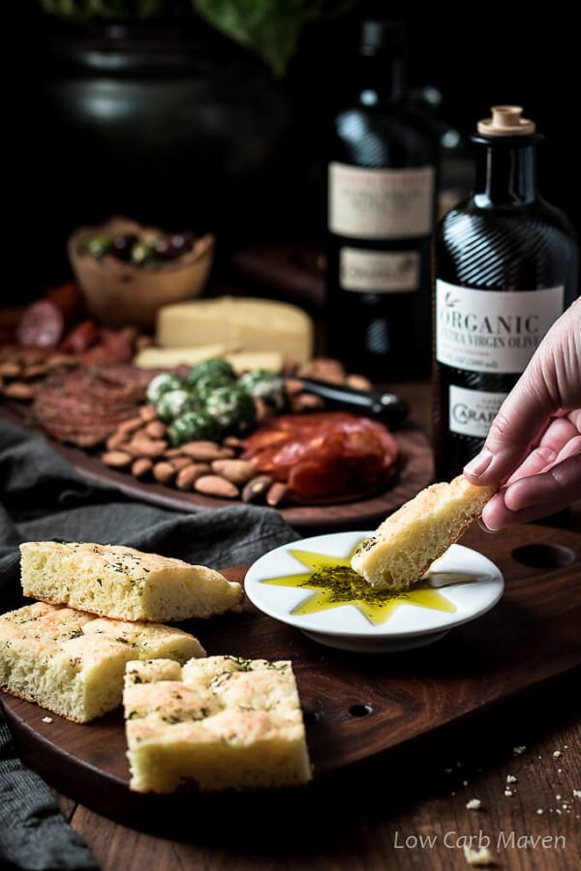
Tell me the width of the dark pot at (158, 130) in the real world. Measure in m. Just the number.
0.198
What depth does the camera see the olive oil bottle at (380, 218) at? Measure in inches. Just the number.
53.6
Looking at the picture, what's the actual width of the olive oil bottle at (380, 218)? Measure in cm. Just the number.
7.0
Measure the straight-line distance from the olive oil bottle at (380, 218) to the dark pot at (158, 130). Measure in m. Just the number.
0.259
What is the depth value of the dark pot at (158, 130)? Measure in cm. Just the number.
154.2
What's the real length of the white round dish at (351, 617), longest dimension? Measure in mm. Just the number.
124
